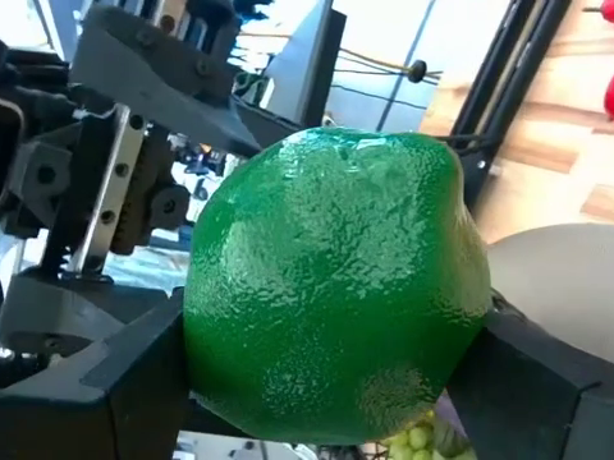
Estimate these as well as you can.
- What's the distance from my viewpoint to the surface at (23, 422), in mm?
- That's 39 mm.
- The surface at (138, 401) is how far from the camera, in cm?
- 6.5 cm or so.
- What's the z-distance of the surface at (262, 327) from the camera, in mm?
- The camera is 75 mm from the surface at (262, 327).
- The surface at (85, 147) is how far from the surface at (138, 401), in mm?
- Straight line: 127 mm.
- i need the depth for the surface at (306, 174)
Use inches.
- Close to 2.9 in.
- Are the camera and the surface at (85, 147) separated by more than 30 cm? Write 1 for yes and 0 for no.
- 0
